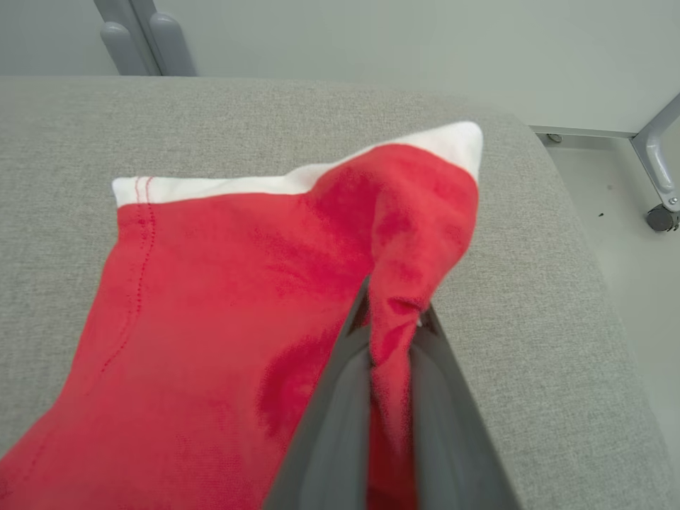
> How far does the camera sit from the spot at (x=219, y=31)?
A. 241 mm
B. 493 mm
B.
> How far does the camera sit from the spot at (x=314, y=21)?
A. 479 mm
B. 304 mm
A.
> How far does the camera sit from the spot at (x=42, y=202)?
A. 107 mm
B. 378 mm
C. 201 mm
C.
> How far does the camera sit from the spot at (x=70, y=321)?
A. 241 mm
B. 172 mm
B.
